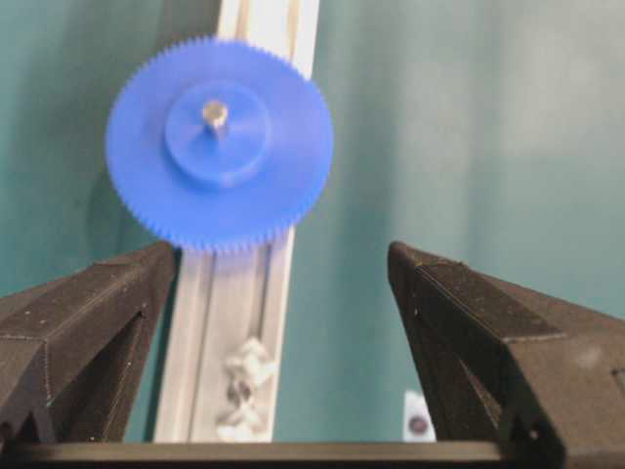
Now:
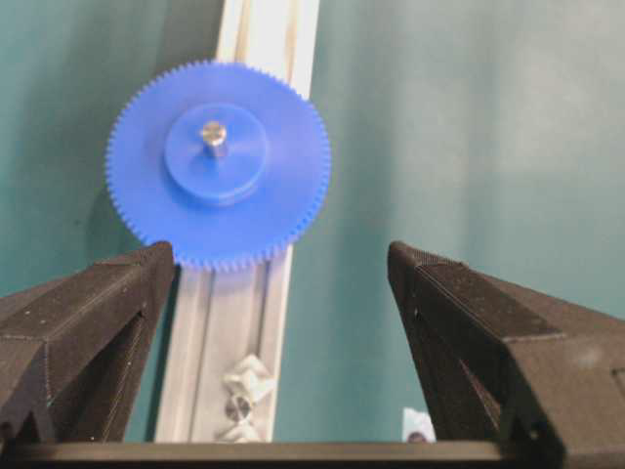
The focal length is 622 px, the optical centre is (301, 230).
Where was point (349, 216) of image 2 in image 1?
[352, 198]
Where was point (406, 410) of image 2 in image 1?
[407, 395]
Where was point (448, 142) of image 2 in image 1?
[454, 122]
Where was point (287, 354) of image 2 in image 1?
[289, 338]
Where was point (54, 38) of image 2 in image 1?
[51, 14]
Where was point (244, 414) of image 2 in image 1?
[246, 399]
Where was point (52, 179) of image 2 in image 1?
[50, 159]
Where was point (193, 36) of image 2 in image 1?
[194, 12]
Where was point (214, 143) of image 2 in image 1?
[215, 122]
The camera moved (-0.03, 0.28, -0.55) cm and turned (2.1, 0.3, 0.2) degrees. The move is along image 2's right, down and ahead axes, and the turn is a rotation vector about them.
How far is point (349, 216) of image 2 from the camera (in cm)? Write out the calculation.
Match in image 1: (352, 198)
Lens distortion: small
With the camera's turn undone = (352, 198) rotated by (-2.1, -0.3, -0.2) degrees = (349, 221)
Parallax in y = 221 − 216 = 5 px, too small to triangulate
Depth by eye ≈ 36.9 cm
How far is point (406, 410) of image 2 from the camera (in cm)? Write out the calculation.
Match in image 1: (407, 395)
Lens distortion: small
With the camera's turn undone = (407, 395) rotated by (-2.1, -0.3, -0.2) degrees = (405, 419)
Parallax in y = 419 − 410 = 9 px, too small to triangulate
Depth by eye ≈ 32.4 cm
